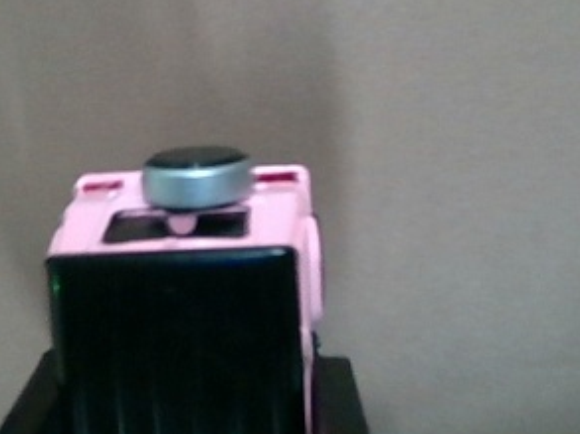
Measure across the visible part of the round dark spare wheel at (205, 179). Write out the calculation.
True size ≈ 2.0 cm
Opposite edges: (143, 179), (252, 179)
Apparent size = 252 - 143 = 109 px
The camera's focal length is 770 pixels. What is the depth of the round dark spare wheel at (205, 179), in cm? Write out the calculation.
Distance from the camera = focal length * true size / apparent size = 770 * 2.0 / 109 = 14.1 cm
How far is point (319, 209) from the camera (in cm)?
17.9
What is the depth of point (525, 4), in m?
0.175
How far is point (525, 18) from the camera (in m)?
0.175
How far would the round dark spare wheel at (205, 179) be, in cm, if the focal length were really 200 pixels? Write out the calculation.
Distance from the camera = focal length * true size / apparent size = 200 * 2.0 / 109 = 3.7 cm
